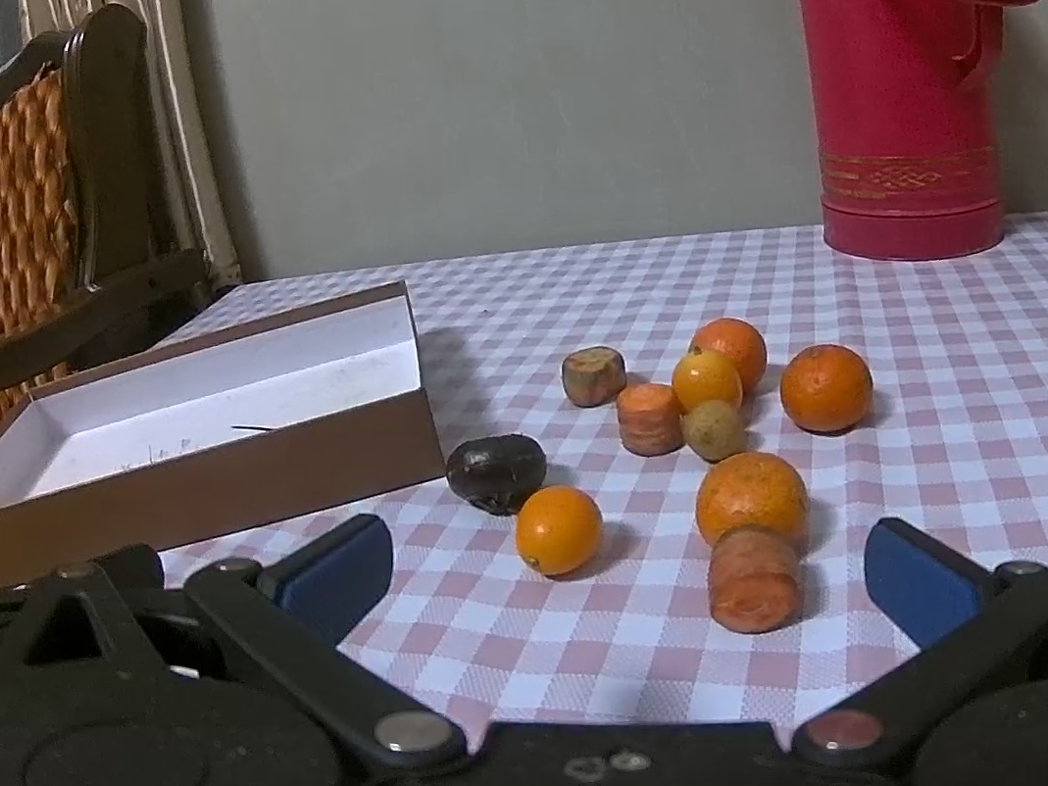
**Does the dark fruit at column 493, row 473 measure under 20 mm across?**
no

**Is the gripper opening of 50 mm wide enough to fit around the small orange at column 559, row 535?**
yes

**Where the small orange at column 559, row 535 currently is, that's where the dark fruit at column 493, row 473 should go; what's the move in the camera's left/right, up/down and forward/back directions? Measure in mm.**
right: 30 mm, then down: 14 mm, then back: 41 mm

